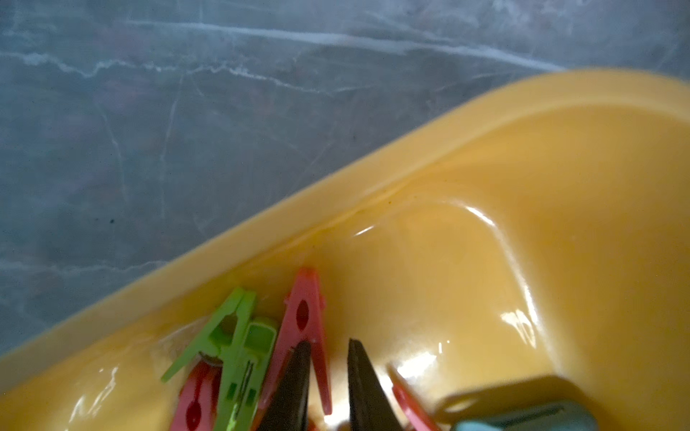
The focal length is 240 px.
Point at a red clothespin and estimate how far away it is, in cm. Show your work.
Location: (195, 415)
Endpoints: (180, 394), (216, 404)
Span in the image = sqrt((216 - 180)^2 + (404 - 394)^2) = 37 px
Real span: about 1.6 cm
Distance = focal length * real span / span in the image = 240 * 1.6 / 37 = 10.4 cm
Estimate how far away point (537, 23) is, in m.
0.105
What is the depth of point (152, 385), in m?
0.107
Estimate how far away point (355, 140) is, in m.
0.107
